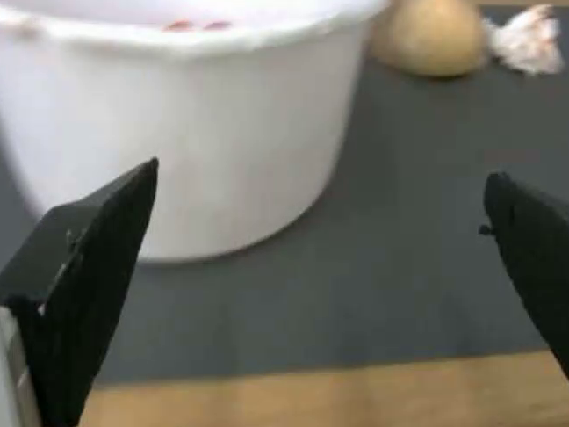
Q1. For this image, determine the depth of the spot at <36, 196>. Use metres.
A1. 0.183 metres

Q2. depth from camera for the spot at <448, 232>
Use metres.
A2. 0.227 metres

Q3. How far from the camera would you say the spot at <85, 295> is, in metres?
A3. 0.089 metres

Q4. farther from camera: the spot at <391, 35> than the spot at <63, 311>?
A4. yes

